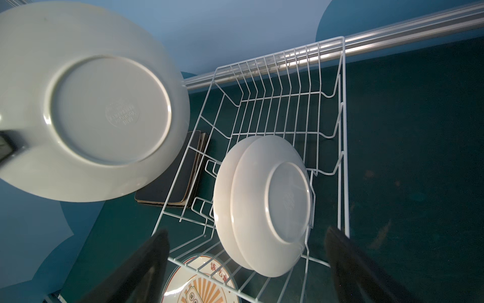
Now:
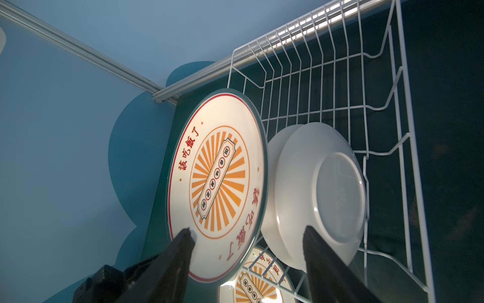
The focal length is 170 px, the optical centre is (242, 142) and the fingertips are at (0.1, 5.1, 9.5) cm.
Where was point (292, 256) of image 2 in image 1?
[243, 256]
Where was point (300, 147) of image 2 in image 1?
[259, 153]
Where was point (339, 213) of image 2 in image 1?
[288, 218]
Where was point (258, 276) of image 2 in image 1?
[207, 276]
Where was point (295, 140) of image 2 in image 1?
[255, 147]
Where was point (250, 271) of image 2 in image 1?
[198, 273]
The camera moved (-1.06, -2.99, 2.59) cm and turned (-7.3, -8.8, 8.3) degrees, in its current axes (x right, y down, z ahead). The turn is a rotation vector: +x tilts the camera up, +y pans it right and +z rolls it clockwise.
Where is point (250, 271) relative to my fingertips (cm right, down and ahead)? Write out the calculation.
In image 1: (198, 273)
Lens distortion: small
Corrected for the turn = (198, 273) rotated by (7.3, 8.8, -8.3) degrees = (243, 242)
Parallax in y = 242 - 271 = -29 px
Pixels from centre = 242 - 142 = 100 px
Depth = (focal length * move down - pixels from centre * move ahead) / parallax = (170 * (-2.99) - 100 * 2.59) / (-29) = (-508.3 - 259) / (-29) = -767.3 / (-29) = 26.5 cm
Right of the camera ~ 1.2 cm
Down from the camera ~ 18.9 cm
Offset = (right, down, depth) - fingertips = (1.2, 18.9, 26.5) - (0.1, 5.1, 9.5) = (1.1, 13.8, 17.0) cm
Between the fingers? no
